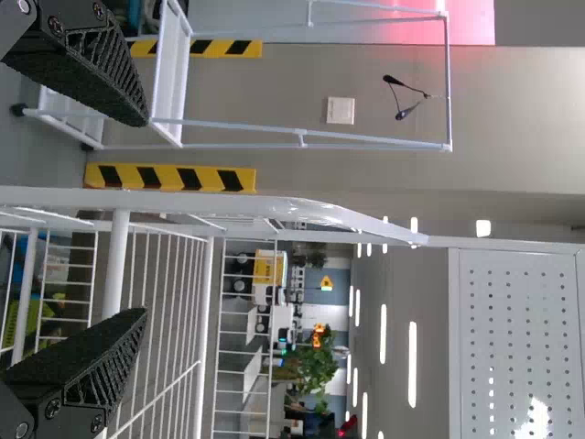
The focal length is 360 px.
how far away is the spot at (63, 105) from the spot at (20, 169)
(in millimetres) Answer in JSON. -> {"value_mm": 290}
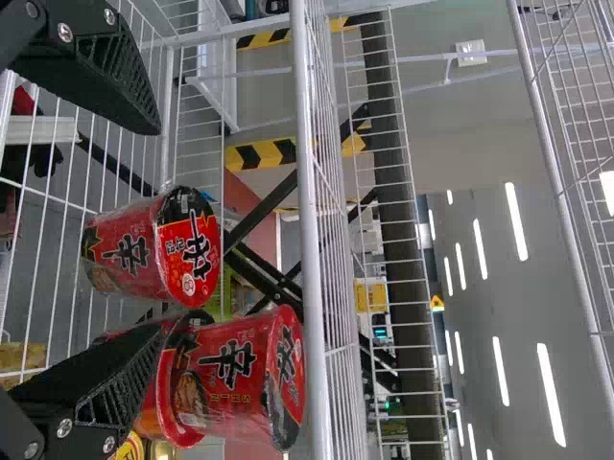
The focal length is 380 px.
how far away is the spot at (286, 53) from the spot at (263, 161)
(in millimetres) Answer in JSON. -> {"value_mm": 586}
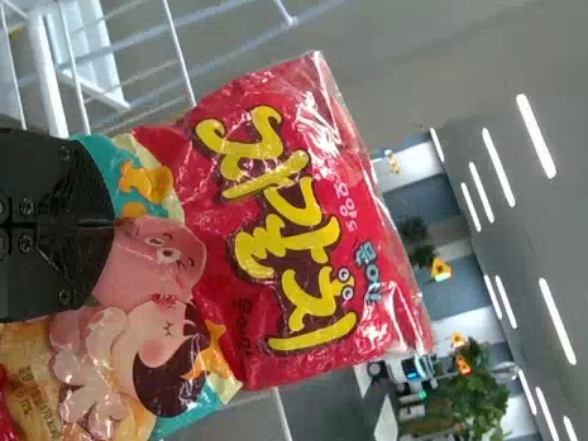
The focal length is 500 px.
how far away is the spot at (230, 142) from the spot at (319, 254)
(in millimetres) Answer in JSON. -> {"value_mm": 65}
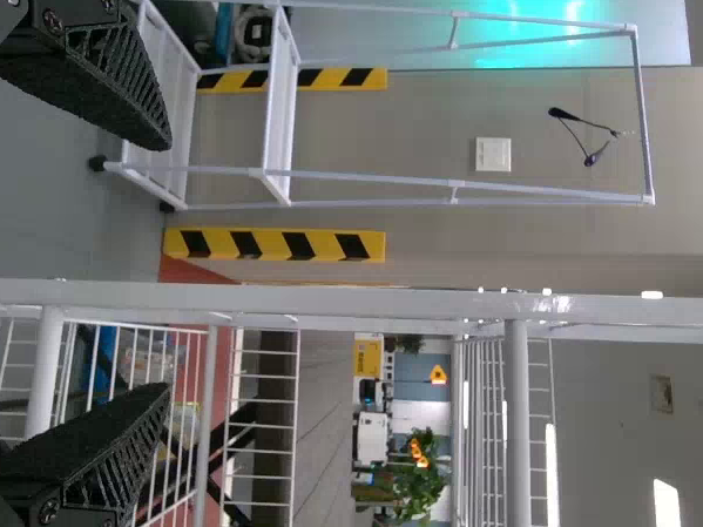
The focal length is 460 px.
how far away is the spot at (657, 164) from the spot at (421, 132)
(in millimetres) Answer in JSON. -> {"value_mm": 786}
